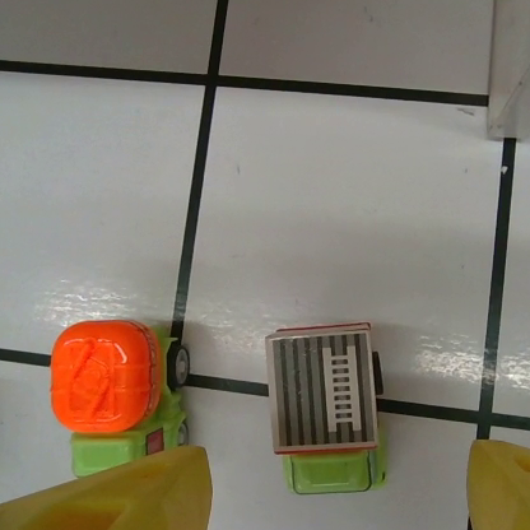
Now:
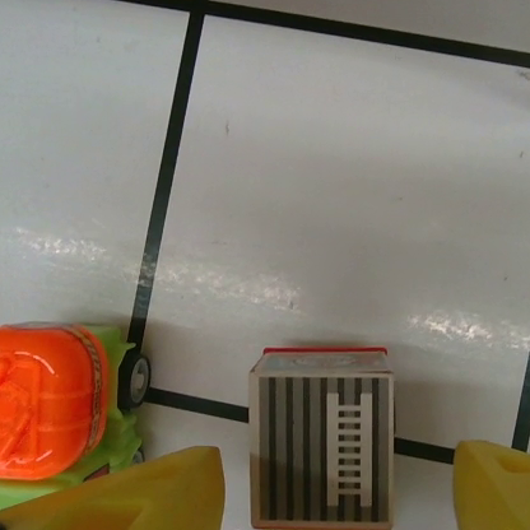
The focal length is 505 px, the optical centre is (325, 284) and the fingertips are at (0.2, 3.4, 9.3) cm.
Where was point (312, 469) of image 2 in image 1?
[315, 406]
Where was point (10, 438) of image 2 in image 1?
[95, 400]
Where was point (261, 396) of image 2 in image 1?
[275, 355]
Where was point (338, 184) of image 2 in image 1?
[324, 204]
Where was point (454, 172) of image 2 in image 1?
[414, 188]
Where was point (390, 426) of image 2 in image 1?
[370, 367]
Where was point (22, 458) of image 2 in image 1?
[103, 414]
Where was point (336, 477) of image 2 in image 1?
[334, 410]
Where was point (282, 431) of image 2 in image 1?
[291, 379]
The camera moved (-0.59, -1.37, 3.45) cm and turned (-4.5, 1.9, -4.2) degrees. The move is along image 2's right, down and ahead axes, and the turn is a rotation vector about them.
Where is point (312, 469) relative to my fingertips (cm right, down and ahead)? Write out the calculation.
Same point in image 1: (315, 406)
Lens distortion: small
Corrected for the turn = (315, 406) rotated by (4.5, -1.9, 4.2) degrees = (291, 363)
Shift in y = 363 - 469 = -106 px
Pixels from centre = 363 - 284 = 79 px
Depth = (focal length * move down - pixels from centre * move ahead) / shift = (505 * (-1.37) - 79 * 3.45) / (-106) = (-691.85 - 272.55) / (-106) = -964.4 / (-106) = 9.1 cm
Right of the camera = (x - centre x) * depth / focal length = (312 - 325) * 9.1 / 505 = -0.2 cm
Down from the camera = (y - centre y) * depth / focal length = (469 - 284) * 9.1 / 505 = 3.3 cm
Offset = (right, down, depth) - fingertips = (-0.2, 3.3, 9.1) - (0.2, 3.4, 9.3) = (-0.4, -0.1, -0.2) cm
Between the fingers? yes
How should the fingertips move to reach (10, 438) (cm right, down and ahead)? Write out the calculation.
Same point in image 1: (95, 400)
Lens distortion: small
Corrected for the turn = (95, 400) rotated by (4.5, -1.9, 4.2) degrees = (71, 343)
Shift in y = 343 - 438 = -95 px
Pixels from centre = 343 - 284 = 59 px
Depth = (focal length * move down - pixels from centre * move ahead) / shift = (505 * (-1.37) - 59 * 3.45) / (-95) = (-691.85 - 203.55) / (-95) = -895.4 / (-95) = 9.4 cm
Right of the camera = (x - centre x) * depth / focal length = (10 - 325) * 9.4 / 505 = -5.9 cm
Down from the camera = (y - centre y) * depth / focal length = (438 - 284) * 9.4 / 505 = 2.9 cm
Offset = (right, down, depth) - fingertips = (-5.9, 2.9, 9.4) - (0.2, 3.4, 9.3) = (-6.1, -0.5, 0.1) cm
Between the fingers? no
